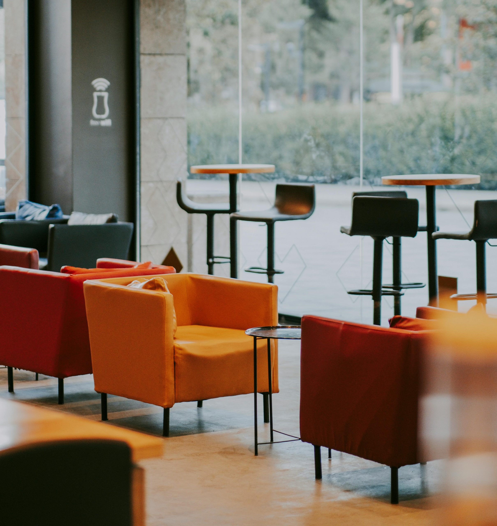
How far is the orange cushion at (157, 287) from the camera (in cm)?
808.9
